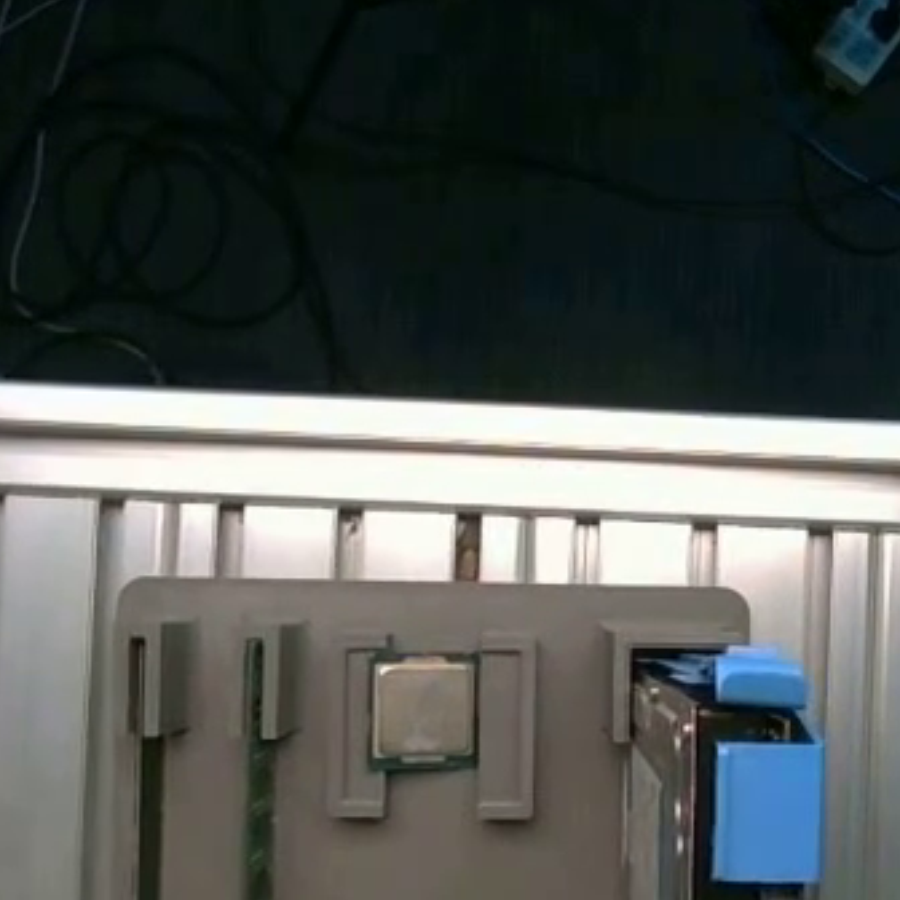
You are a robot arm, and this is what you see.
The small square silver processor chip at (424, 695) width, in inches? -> Somewhere near 1.3 inches.
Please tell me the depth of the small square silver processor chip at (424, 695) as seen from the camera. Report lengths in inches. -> The depth is 13.3 inches.
